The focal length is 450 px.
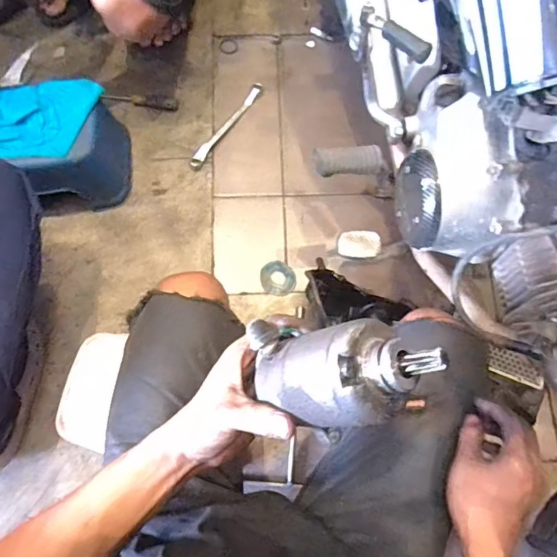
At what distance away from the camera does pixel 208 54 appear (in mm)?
1038

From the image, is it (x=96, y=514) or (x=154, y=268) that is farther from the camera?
(x=154, y=268)

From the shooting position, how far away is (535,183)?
1.780 ft

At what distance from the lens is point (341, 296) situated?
818 millimetres

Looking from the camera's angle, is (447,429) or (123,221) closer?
(447,429)

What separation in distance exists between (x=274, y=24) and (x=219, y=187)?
1.458 feet

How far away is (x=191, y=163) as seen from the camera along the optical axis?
95.0 cm

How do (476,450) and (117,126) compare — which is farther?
(117,126)

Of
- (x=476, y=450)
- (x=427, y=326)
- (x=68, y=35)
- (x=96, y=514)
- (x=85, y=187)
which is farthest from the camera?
(x=68, y=35)

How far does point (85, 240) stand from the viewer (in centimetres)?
90.6

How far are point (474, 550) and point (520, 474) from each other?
2.99 inches

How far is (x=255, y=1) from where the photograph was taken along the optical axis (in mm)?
1097

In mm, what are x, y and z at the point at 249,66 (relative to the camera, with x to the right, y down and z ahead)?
(-67, -484, 1037)

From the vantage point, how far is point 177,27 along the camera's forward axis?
3.379 ft

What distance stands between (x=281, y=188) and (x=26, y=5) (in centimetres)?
74.8

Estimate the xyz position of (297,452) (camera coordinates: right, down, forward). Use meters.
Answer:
(0.034, 0.308, 0.802)

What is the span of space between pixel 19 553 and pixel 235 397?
210mm

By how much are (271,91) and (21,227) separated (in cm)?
63.1

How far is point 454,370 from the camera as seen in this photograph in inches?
19.44

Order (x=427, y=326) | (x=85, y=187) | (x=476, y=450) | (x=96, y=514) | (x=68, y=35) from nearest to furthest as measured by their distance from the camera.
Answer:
(x=96, y=514) < (x=476, y=450) < (x=427, y=326) < (x=85, y=187) < (x=68, y=35)

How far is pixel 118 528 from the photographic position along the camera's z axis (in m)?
0.365

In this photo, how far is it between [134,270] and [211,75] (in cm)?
48.0

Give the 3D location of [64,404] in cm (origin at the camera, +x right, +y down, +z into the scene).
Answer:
(-32.8, 19.3, 69.3)
